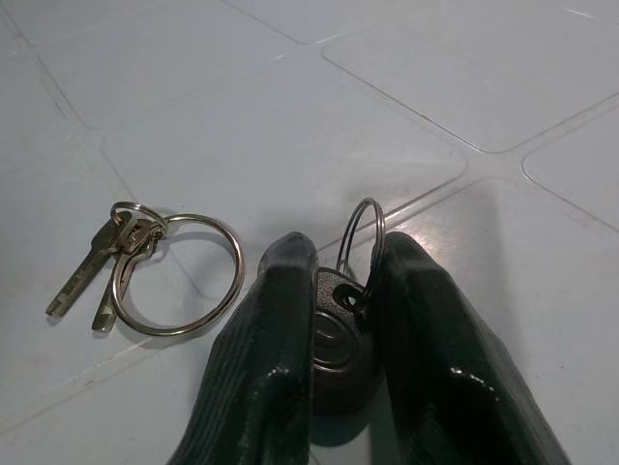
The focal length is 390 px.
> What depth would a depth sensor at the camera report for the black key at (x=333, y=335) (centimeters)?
about 9.4 cm
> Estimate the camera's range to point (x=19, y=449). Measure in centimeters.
about 9.4 cm
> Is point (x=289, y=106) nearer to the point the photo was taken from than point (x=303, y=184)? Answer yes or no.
no
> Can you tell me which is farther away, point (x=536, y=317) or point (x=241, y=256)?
point (x=241, y=256)
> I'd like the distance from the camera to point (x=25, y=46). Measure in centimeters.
about 23.8 cm
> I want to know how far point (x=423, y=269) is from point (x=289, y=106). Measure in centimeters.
about 11.0 cm
